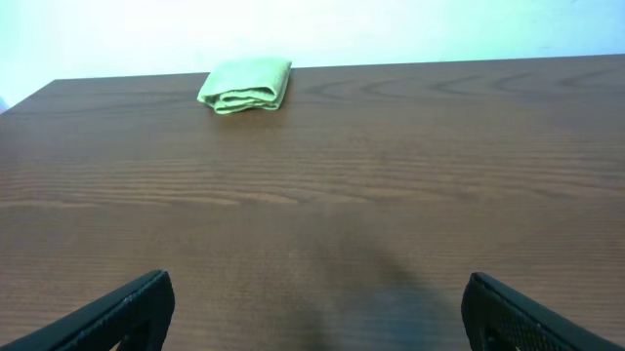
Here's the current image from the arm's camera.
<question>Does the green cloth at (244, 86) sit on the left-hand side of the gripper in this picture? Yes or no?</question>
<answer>yes</answer>
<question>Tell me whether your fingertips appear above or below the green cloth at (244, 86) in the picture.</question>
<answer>below</answer>
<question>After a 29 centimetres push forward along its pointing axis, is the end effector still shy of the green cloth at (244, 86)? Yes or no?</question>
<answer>yes</answer>
